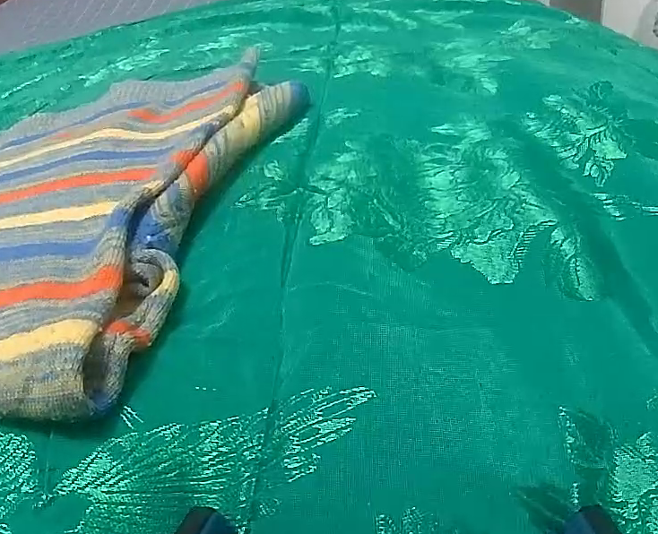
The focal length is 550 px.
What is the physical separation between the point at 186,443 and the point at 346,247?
8.0cm

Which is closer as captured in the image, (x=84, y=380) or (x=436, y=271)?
(x=84, y=380)

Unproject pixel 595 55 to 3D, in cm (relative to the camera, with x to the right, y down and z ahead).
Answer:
(19.0, -16.7, 35.6)

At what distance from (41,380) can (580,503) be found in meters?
0.13

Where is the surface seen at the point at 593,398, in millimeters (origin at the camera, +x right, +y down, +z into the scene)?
(60, 29, 112)

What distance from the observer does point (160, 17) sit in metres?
0.85

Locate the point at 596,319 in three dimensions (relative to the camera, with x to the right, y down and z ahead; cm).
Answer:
(7.1, 1.2, 13.4)

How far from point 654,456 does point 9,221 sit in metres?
0.25

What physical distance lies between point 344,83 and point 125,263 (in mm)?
203

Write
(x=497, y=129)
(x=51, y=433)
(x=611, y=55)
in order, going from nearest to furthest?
1. (x=51, y=433)
2. (x=497, y=129)
3. (x=611, y=55)

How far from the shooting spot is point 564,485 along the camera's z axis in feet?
0.31

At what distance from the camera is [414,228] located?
0.18 m

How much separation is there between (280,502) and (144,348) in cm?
6.2

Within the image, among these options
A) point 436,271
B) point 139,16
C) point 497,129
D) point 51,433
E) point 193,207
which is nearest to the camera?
point 51,433

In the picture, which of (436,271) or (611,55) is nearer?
(436,271)

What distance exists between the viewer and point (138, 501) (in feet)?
0.34

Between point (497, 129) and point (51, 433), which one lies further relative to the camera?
point (497, 129)

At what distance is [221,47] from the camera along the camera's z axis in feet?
1.57

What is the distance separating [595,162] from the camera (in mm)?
210

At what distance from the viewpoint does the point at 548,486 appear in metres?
0.10

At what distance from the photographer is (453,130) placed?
0.24m

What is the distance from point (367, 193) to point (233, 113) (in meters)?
0.10

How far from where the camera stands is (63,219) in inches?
7.89
